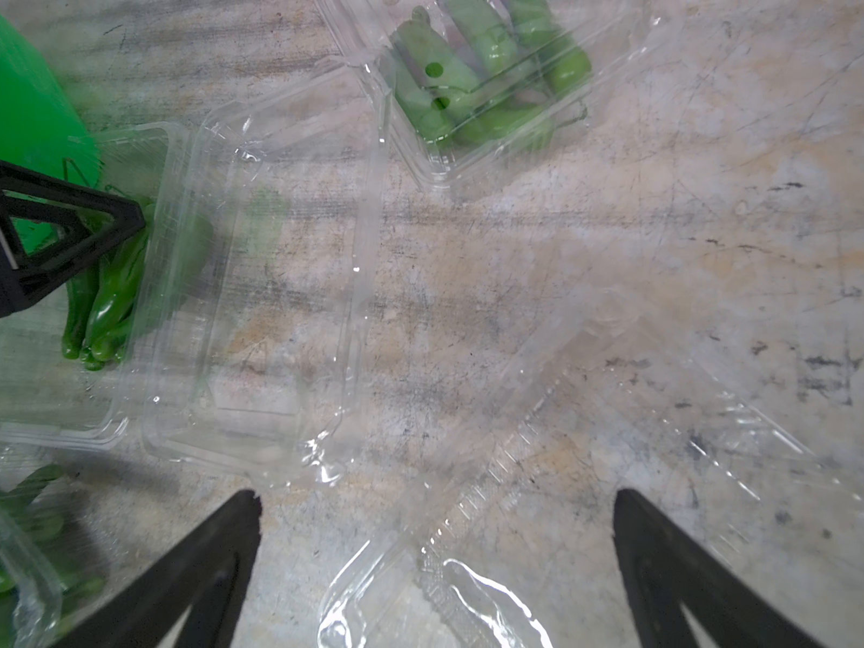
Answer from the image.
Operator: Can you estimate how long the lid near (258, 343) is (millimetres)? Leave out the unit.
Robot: 254
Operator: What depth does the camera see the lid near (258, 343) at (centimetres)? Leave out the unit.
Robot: 23.4
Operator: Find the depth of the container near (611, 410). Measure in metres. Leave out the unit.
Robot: 0.181
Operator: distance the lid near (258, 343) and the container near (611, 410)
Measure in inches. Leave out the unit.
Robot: 8.3
